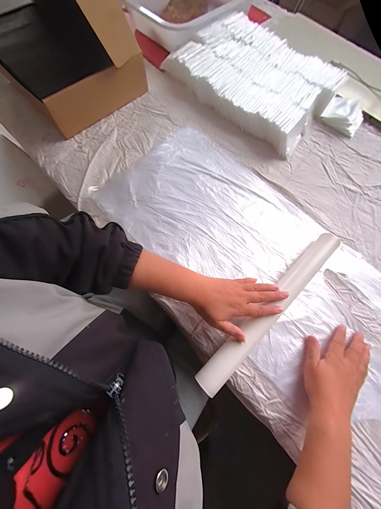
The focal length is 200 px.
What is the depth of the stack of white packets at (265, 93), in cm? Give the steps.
Edge pixels: (198, 31), (320, 115)
Real size ≈ 38.7 cm
Size in the image = √((320 - 198)² + (115 - 31)²) = 148 px
Distance from the camera = focal length · real size / size in the image = 200 · 38.7 / 148 = 52.3 cm
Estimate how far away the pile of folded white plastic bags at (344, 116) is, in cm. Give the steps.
Edge pixels: (327, 105), (361, 124)
Real size ≈ 10.0 cm
Size in the image = √((361 - 327)² + (124 - 105)²) = 39 px
Distance from the camera = focal length · real size / size in the image = 200 · 10.0 / 39 = 51.3 cm
